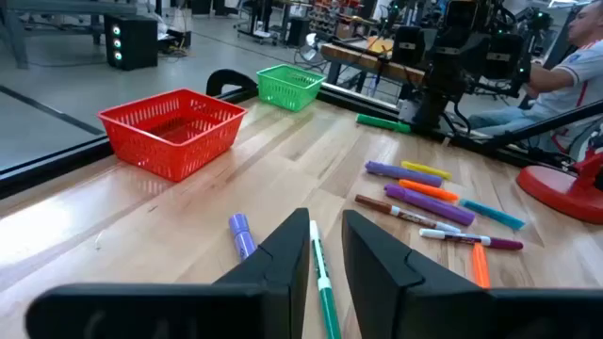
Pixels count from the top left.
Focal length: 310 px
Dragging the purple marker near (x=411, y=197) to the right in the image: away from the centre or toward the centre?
away from the centre
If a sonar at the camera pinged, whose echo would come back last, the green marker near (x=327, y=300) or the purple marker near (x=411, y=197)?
the purple marker
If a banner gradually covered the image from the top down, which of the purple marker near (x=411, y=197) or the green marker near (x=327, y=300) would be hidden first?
the purple marker
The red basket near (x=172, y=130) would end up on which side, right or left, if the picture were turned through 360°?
left
